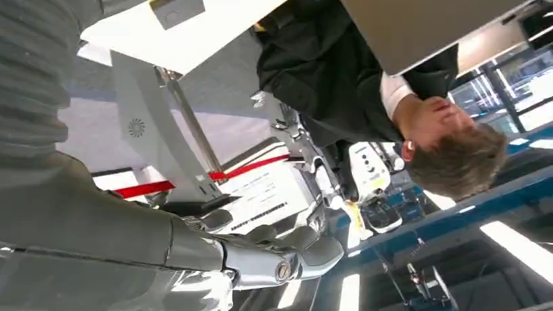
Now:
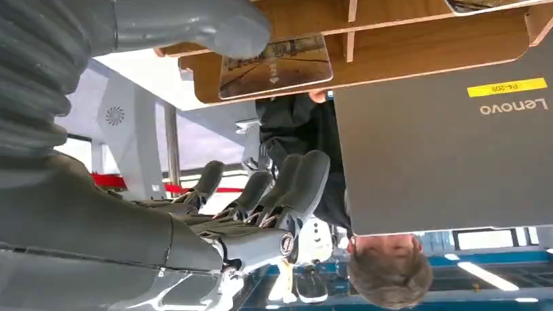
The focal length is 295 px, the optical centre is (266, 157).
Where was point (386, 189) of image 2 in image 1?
[406, 19]
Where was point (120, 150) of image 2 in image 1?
[154, 156]
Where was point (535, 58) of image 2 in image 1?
out of view
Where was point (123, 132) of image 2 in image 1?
[151, 139]
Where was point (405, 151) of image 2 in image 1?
out of view
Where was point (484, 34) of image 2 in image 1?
out of view
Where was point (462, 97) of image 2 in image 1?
out of view
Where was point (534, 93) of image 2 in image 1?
out of view
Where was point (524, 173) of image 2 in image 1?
out of view
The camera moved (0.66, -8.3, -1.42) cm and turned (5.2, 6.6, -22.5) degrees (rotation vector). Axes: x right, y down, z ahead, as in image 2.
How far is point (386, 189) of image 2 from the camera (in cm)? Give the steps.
Same point in image 1: (406, 19)
Lens distortion: small
With the camera's turn undone = (406, 19) rotated by (-5.2, -6.6, 22.5) degrees = (397, 108)
Parallax in y = 108 - 189 = -81 px
Pixels from centre = 108 - 157 = -49 px
Depth = (focal length × move down - pixels from centre × move ahead) / parallax = (295 × (-8.3) - (-49) × (-1.42)) / (-81) = (-2448.5 - 69.58) / (-81) = -2518.08 / (-81) = 31.1 cm
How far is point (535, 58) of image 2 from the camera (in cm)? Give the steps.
Same point in image 1: out of view, so can't triangulate
Depth by eye ≈ 31.5 cm
